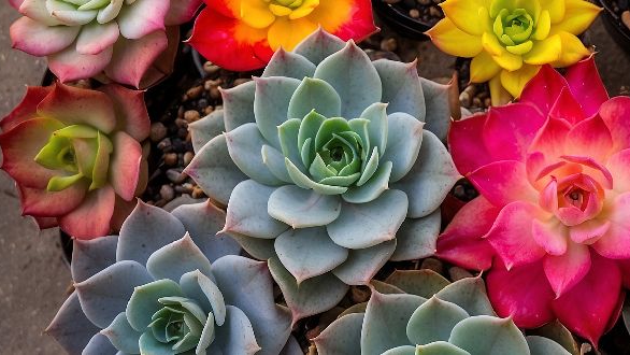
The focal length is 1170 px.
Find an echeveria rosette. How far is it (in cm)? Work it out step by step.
Location: (328, 168)
Edge pixels: (276, 280), (380, 60)
Span in the image = √((380 - 276)² + (280 - 60)²) = 243 px
True span ≈ 10.8 cm
Distance = focal length × true span / span in the image = 1170 × 10.8 / 243 = 52.0 cm
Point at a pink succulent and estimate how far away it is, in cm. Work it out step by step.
Location: (570, 200)
Edge pixels: (557, 318), (589, 58)
Span in the image = √((589 - 557)² + (318 - 58)²) = 262 px
True span ≈ 11.3 cm
Distance = focal length × true span / span in the image = 1170 × 11.3 / 262 = 50.5 cm
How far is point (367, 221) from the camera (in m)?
0.51
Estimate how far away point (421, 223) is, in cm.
52.0
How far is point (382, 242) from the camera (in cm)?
51.3
